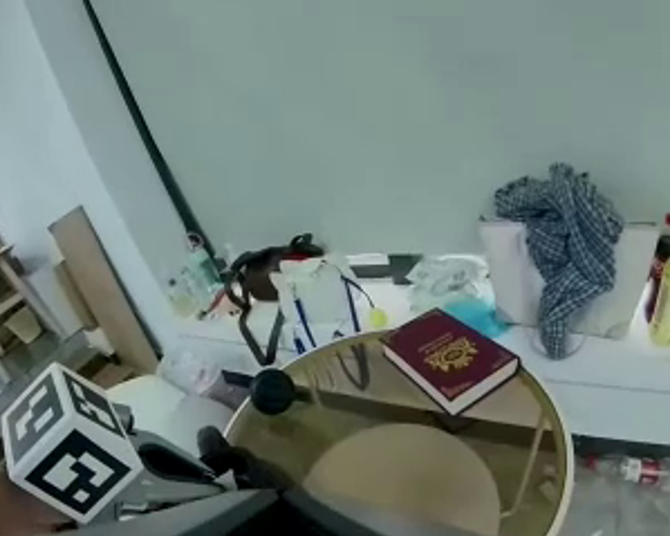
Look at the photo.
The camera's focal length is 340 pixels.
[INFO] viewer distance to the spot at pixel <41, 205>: 158.1 cm.
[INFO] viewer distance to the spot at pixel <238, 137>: 107.4 cm.
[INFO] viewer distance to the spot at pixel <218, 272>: 147.3 cm.
